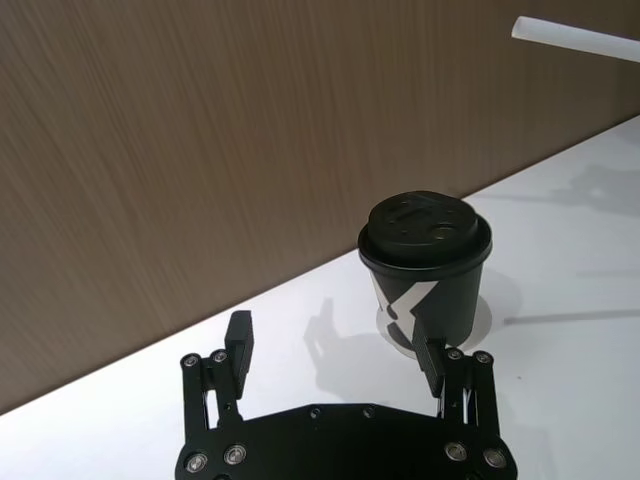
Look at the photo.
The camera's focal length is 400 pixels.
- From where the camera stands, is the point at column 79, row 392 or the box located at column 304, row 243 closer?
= Box not found.
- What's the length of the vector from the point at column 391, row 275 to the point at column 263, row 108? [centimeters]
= 19.3
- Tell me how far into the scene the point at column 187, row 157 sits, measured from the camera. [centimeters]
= 32.8
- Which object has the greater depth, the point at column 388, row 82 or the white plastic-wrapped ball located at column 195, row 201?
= Not visible.
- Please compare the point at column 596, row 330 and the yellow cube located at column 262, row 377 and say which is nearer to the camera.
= Not in frame.
